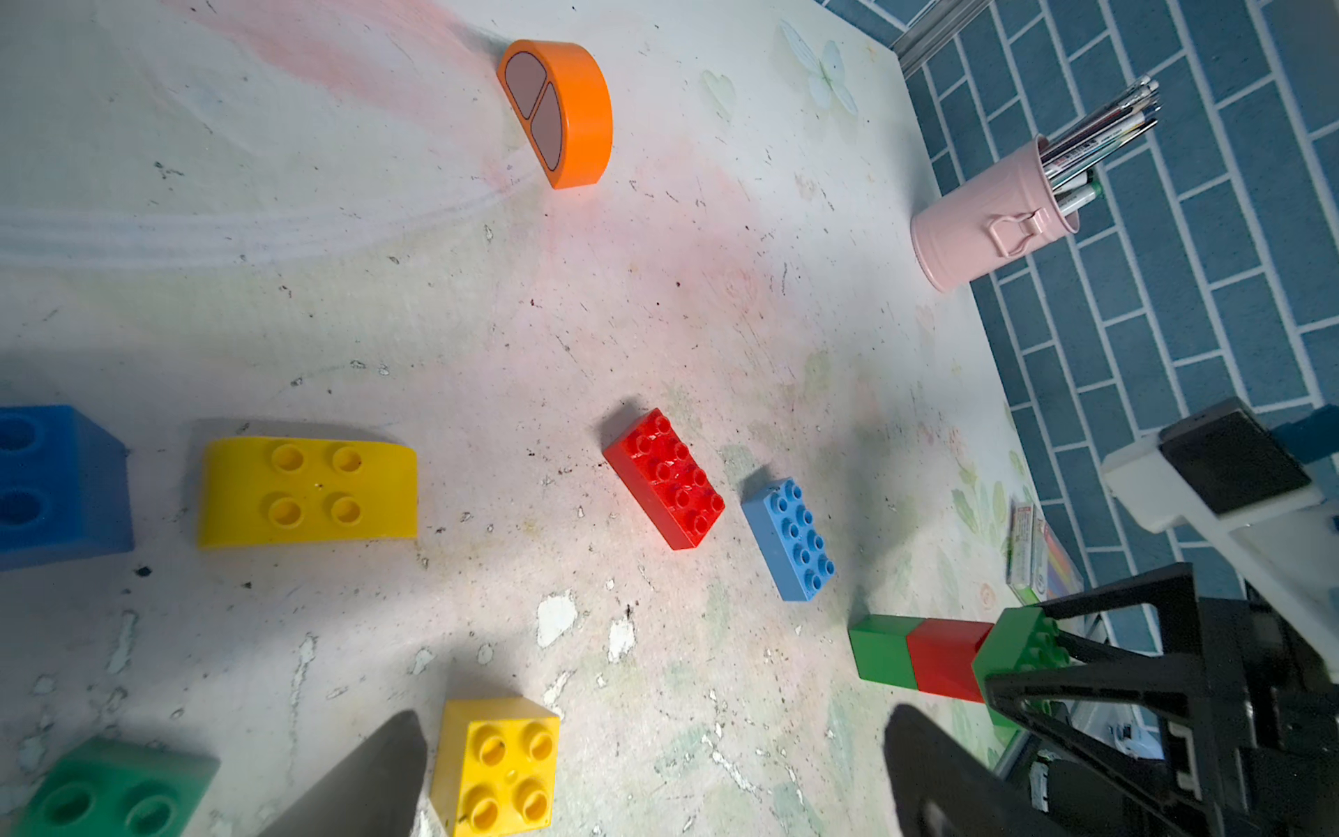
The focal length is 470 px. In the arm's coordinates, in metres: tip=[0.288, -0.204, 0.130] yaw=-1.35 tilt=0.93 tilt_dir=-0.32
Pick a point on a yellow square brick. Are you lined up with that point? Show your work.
Yellow square brick: pixel (496, 764)
Going straight down, the gripper lands at: (484, 657)
Error right in the image ≈ -0.006 m (measured parallel to the ground, though from here the point appears right of the landing spot)
Error up in the image ≈ -0.025 m
Image right, in the arm's axes = (cos(yaw), sin(yaw)) = (cos(-1.35), sin(-1.35)) = (0.219, -0.976)
Image up, in the arm's axes = (-sin(yaw), cos(yaw)) = (0.976, 0.219)
Move = error right × image right + error up × image up = -0.006 × (0.219, -0.976) + (-0.025) × (0.976, 0.219) = (-0.026, 0.000) m
Target = tip + move = (0.288, -0.204) + (-0.026, 0.000) = (0.262, -0.204) m
Length of the move = √((-0.026)² + 0.000²) = 0.026 m
Lined up (within 0.02 m)? 0.026 ≥ 0.02, so no
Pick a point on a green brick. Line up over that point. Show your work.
Green brick: pixel (109, 790)
Going straight down, the gripper lands at: (484, 657)
Error right in the image ≈ -0.096 m
Error up in the image ≈ -0.021 m
Image right, in the arm's axes = (cos(yaw), sin(yaw)) = (cos(-1.35), sin(-1.35)) = (0.219, -0.976)
Image up, in the arm's axes = (-sin(yaw), cos(yaw)) = (0.976, 0.219)
Move = error right × image right + error up × image up = -0.096 × (0.219, -0.976) + (-0.021) × (0.976, 0.219) = (-0.042, 0.089) m
Target = tip + move = (0.288, -0.204) + (-0.042, 0.089) = (0.246, -0.115) m
Length of the move = √((-0.042)² + 0.089²) = 0.098 m
Lined up to begin with (within 0.02 m)? 0.098 ≥ 0.02, so no
